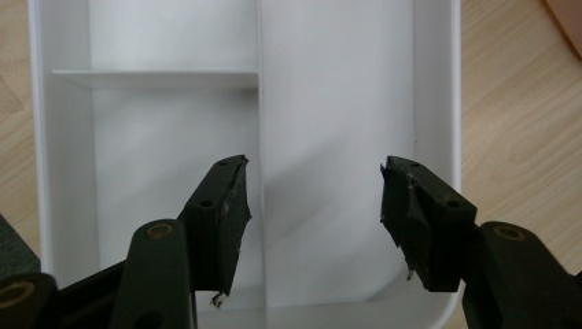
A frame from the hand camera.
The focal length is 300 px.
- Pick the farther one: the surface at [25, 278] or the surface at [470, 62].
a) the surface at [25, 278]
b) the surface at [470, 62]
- b) the surface at [470, 62]
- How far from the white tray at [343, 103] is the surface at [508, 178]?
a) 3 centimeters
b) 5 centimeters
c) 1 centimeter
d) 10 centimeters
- d) 10 centimeters
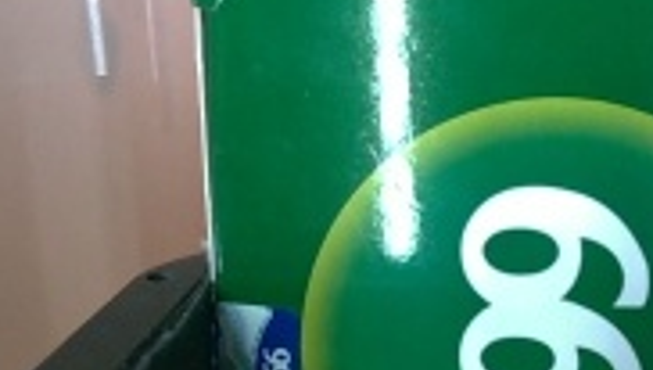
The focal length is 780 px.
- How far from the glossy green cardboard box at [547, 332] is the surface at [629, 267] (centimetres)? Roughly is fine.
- 1 centimeter
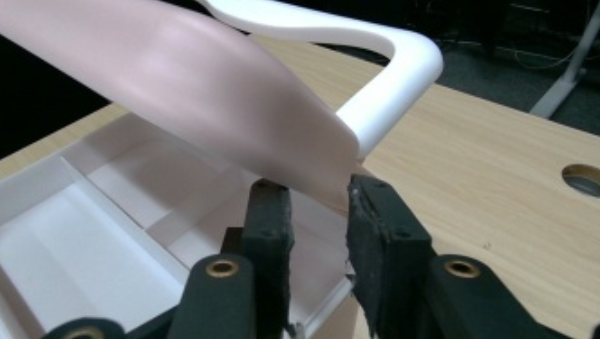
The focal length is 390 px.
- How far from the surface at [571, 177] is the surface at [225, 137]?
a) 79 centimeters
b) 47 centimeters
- b) 47 centimeters
